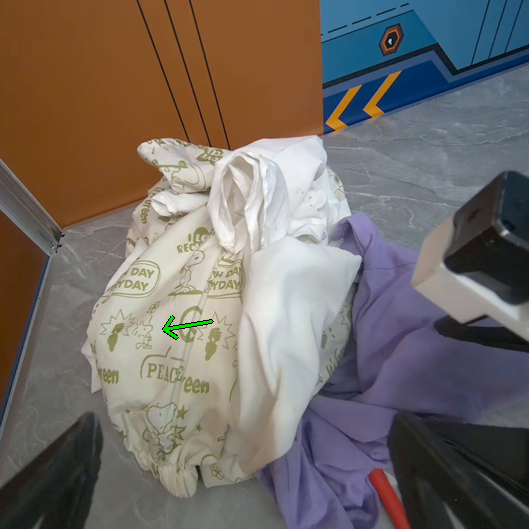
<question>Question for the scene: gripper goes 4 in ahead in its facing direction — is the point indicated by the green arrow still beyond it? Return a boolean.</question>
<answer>True</answer>
